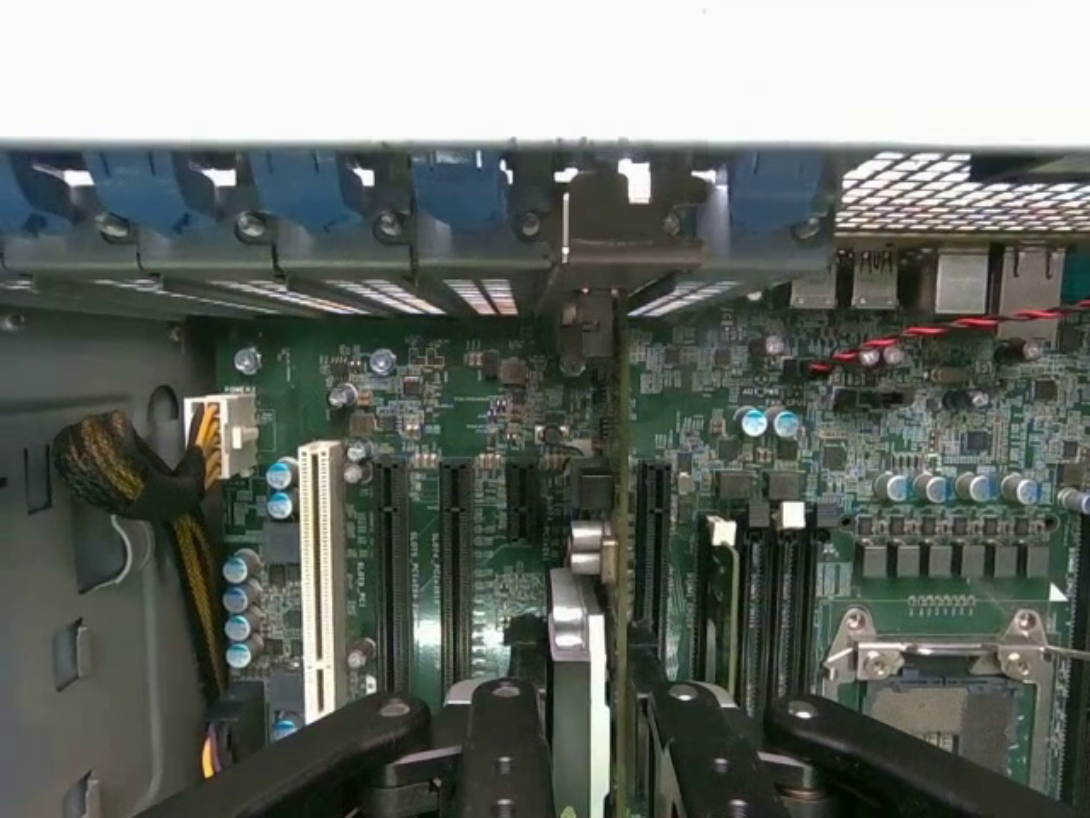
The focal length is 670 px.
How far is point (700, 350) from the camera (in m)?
0.21
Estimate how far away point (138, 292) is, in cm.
12.8
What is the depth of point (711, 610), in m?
0.21
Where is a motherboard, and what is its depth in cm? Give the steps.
Position in the image: (857, 532)
Edge pixels: (225, 503), (1077, 556)
Apparent size = sqrt((1077 - 225)^2 + (556 - 503)^2) = 854 px
Real size ≈ 27.6 cm
Distance = focal length * real size / apparent size = 670 * 27.6 / 854 = 21.7 cm
